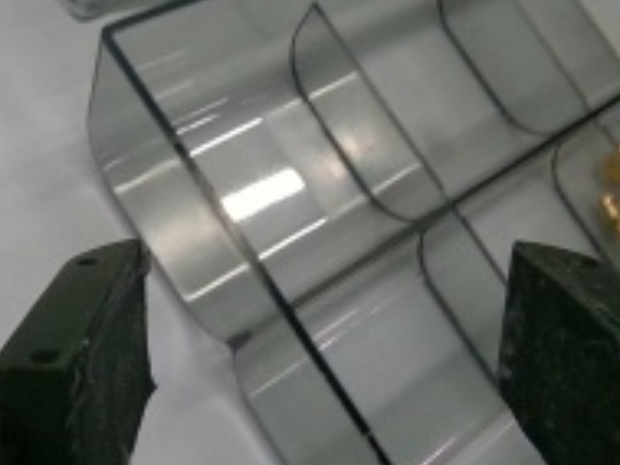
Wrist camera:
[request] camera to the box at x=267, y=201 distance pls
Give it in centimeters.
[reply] 18.1 cm
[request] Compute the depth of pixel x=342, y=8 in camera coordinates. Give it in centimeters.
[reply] 20.0 cm
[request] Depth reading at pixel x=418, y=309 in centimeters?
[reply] 18.6 cm
